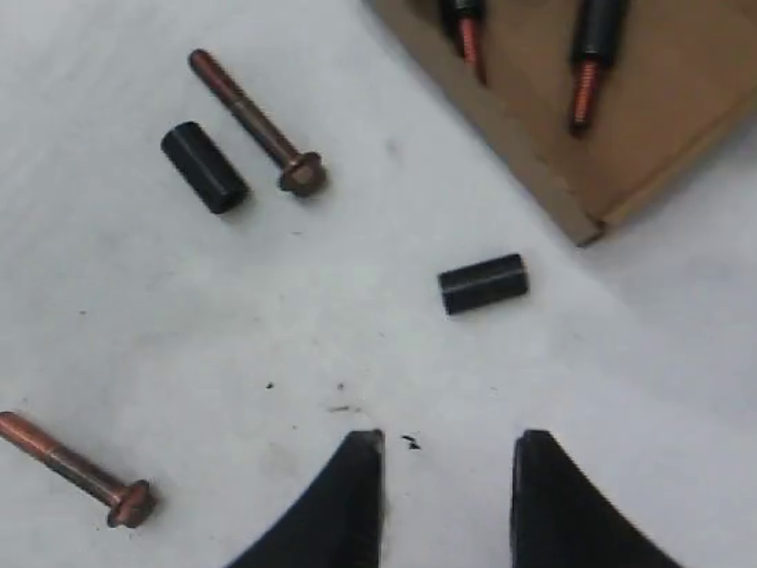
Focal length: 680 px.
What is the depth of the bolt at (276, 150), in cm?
28.4
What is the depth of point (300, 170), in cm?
27.1
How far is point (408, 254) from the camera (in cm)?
28.4
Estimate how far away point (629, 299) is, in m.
0.282
